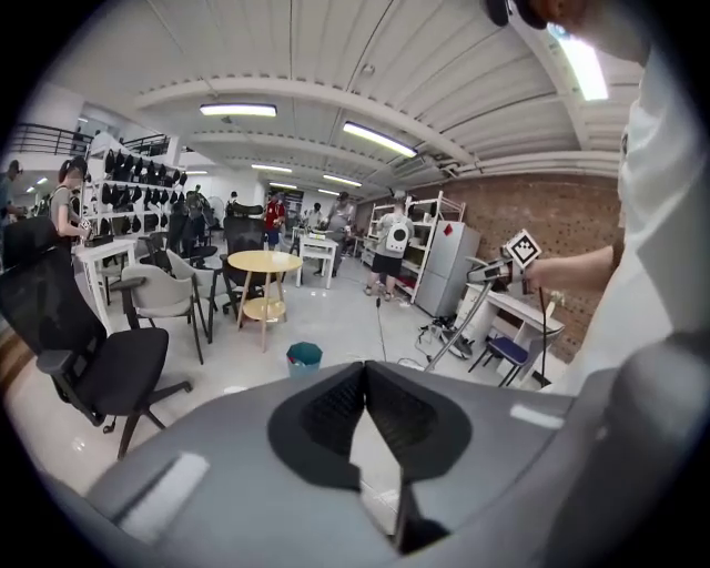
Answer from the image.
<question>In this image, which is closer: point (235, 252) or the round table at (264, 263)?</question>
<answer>The round table at (264, 263)</answer>
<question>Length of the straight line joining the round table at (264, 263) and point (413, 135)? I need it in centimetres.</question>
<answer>298.2 cm</answer>
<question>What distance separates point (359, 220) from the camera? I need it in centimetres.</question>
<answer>626.9 cm</answer>
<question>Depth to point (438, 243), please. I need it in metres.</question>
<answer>2.406 m</answer>
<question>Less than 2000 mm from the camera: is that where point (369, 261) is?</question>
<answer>No</answer>
